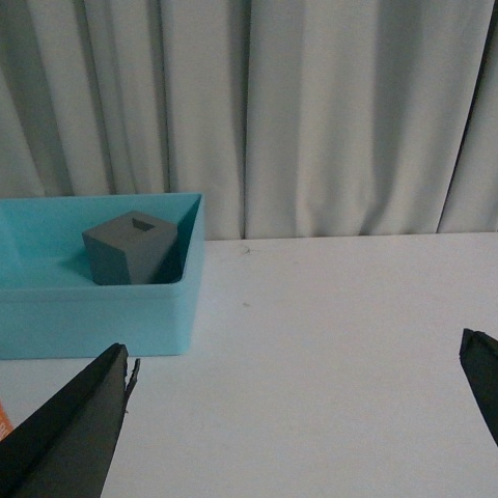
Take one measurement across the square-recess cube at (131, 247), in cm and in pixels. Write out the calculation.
Real size ~ 12.0 cm
Opposite edges: (87, 249), (178, 245)
Size in pixels = sqrt((178 - 87)**2 + (249 - 245)**2) = 91 px
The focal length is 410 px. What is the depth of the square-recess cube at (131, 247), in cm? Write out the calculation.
Depth = focal length * real size / size in pixels = 410 * 12.0 / 91 = 54.1 cm
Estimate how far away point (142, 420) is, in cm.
39.4
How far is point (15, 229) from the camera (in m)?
0.632
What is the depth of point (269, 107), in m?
0.560
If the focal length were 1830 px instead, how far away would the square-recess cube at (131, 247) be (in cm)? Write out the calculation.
Depth = focal length * real size / size in pixels = 1830 * 12.0 / 91 = 241.3 cm
